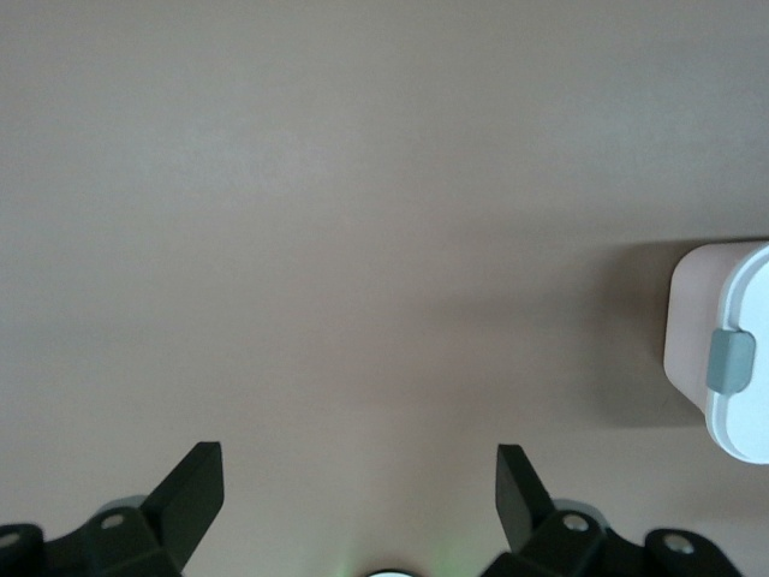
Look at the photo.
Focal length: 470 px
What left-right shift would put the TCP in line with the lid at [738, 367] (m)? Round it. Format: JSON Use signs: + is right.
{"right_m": 0.35}
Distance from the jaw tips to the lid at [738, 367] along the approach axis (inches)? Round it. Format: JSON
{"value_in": 11}
